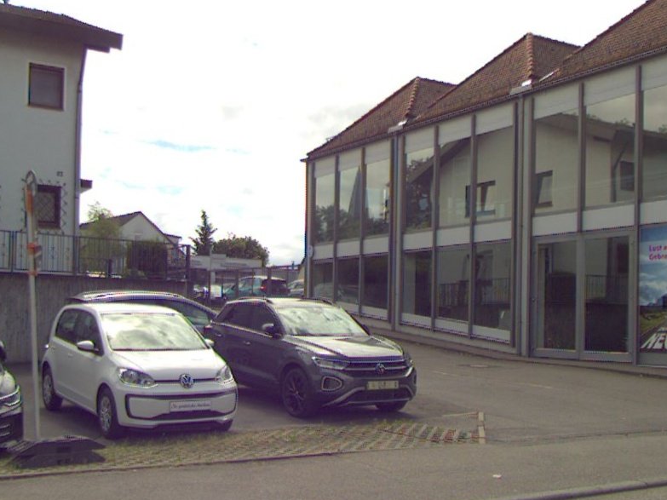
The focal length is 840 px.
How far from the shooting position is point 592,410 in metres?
11.5

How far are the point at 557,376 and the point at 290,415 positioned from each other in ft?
21.3

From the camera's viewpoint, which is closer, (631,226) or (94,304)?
(94,304)

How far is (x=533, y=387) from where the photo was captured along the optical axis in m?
13.6

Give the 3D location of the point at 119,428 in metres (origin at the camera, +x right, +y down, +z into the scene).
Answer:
(-2.37, 1.90, 9.02)

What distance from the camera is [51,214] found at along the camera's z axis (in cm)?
2015

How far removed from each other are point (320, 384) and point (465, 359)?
24.3ft

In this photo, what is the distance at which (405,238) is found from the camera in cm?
2510

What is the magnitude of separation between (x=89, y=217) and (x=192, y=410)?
212 ft

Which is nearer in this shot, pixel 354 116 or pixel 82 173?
pixel 82 173

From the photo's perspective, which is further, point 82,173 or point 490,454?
point 82,173

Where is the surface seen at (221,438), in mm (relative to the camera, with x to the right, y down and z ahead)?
(-1141, 1840, 8379)

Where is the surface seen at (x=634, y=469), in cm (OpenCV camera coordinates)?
(275, 196, 799)

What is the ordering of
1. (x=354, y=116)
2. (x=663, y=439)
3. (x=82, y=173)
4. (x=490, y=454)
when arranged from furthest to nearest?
(x=354, y=116), (x=82, y=173), (x=663, y=439), (x=490, y=454)

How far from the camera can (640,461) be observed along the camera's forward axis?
27.0 ft

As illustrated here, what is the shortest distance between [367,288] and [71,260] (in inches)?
531

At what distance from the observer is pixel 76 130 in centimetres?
2054

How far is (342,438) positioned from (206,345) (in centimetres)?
238

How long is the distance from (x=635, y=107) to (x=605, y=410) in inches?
371

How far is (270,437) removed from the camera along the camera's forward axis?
836cm

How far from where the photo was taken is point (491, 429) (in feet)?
31.3

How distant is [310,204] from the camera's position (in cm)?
2971

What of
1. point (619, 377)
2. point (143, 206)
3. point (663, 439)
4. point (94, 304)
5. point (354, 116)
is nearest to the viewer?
point (663, 439)
